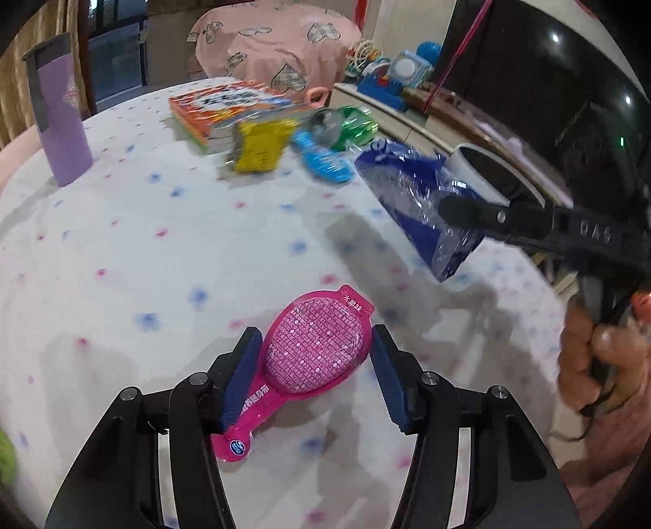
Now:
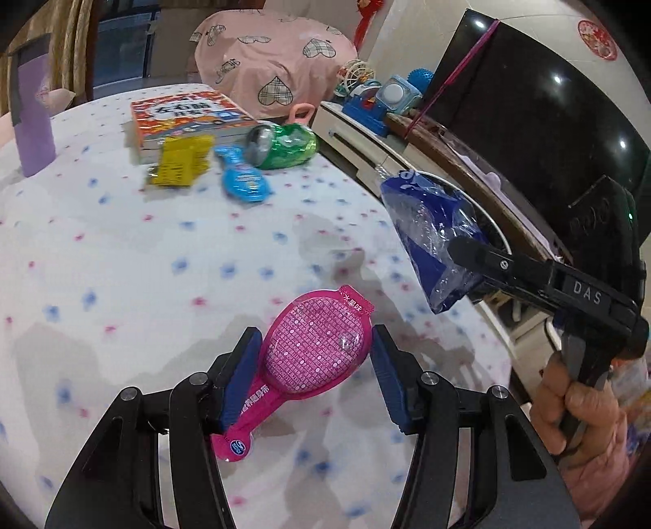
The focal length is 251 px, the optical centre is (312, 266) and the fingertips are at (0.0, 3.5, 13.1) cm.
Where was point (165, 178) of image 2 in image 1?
[249, 164]
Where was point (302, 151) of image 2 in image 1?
[367, 131]
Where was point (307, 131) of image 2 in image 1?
[363, 111]
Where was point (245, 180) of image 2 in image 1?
[327, 162]
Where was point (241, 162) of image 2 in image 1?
[315, 145]
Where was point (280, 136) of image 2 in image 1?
[346, 118]
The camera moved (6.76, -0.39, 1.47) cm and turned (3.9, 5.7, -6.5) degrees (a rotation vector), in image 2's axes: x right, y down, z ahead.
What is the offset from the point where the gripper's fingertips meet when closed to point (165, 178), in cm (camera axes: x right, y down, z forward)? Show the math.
Same point in image 1: (249, 164)
Lens distortion: too large to triangulate
Depth by eye ≈ 18.9 cm
Right of the camera ≈ -13.4 cm
Down from the camera ≈ -8.0 cm
From the fingertips = (right, down, depth) − fingertips = (-13.4, -8.0, 18.9) − (0.0, 3.5, 13.1) = (-13.4, -11.5, 5.8) cm
Between the fingers? no
